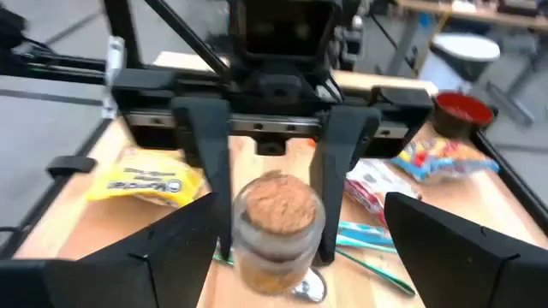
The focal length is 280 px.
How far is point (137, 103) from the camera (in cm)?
15.1
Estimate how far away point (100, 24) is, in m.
2.720
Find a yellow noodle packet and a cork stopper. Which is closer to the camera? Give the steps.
Yellow noodle packet: at (151, 176), depth ≈ 36.0 cm
Cork stopper: at (280, 198), depth ≈ 12.0 cm
Depths: 12.0 < 36.0
Answer: cork stopper
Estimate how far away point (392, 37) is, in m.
3.386
